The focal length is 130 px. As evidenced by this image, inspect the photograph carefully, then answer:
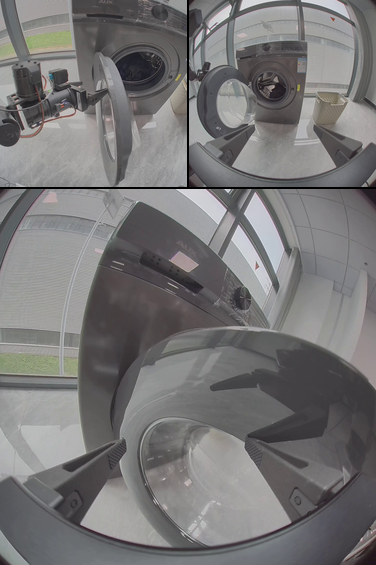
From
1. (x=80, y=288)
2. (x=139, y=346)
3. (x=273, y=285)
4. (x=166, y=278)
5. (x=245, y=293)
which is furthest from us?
(x=273, y=285)

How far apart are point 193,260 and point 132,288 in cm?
11.1

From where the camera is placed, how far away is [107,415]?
237mm

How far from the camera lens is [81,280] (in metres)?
0.489

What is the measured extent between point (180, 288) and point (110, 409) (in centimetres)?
27.0

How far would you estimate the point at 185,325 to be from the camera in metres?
0.238

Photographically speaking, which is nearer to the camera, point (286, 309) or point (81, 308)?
point (81, 308)

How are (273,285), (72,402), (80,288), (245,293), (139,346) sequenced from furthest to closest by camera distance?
1. (273,285)
2. (72,402)
3. (80,288)
4. (245,293)
5. (139,346)

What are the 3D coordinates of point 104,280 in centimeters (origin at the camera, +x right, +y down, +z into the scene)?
(-10.9, -12.9, 12.2)

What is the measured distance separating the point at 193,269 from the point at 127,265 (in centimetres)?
10.5

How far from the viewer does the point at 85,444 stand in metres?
0.243

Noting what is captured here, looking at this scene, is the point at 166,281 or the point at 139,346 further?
the point at 139,346

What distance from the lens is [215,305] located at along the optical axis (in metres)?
0.241

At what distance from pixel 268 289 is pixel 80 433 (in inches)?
107.71

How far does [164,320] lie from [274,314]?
2.225 metres

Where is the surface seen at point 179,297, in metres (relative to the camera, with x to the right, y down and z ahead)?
(-0.014, -0.137, 0.197)

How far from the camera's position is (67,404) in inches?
23.86

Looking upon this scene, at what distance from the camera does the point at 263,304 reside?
1716 millimetres

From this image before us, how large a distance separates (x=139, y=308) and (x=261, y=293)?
2110mm

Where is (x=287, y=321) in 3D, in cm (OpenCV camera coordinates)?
(174.5, -95.2, 177.2)

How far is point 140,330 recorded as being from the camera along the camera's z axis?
0.636 feet

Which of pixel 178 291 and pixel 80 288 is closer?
pixel 178 291

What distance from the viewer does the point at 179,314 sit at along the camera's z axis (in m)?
0.216
